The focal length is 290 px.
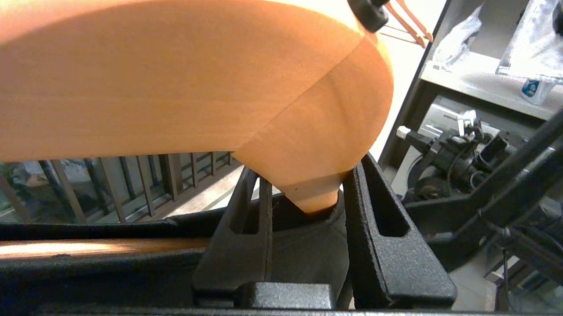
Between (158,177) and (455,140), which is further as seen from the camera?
(158,177)

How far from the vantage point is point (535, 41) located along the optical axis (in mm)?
637

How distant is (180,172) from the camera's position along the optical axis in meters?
1.357

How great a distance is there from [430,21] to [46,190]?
1.538m

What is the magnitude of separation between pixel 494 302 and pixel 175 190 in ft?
5.691

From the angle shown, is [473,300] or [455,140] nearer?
[455,140]

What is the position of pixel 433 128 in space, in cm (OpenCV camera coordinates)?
(75.5, -16.3, 143.1)

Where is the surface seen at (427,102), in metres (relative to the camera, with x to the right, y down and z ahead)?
(0.763, -0.310, 1.507)

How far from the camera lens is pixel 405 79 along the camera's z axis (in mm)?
1387

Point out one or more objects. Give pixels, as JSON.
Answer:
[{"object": "broad orange wooden hanger", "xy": [185, 79]}]

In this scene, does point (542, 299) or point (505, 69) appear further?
point (542, 299)

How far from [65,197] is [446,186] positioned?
112.4 cm

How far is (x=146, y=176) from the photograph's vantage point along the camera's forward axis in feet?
4.035

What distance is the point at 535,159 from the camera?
0.859 feet

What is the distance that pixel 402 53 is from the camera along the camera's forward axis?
1.341m

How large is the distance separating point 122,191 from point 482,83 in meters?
1.732

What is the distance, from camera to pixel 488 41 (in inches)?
66.96

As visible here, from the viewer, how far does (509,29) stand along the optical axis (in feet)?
5.324
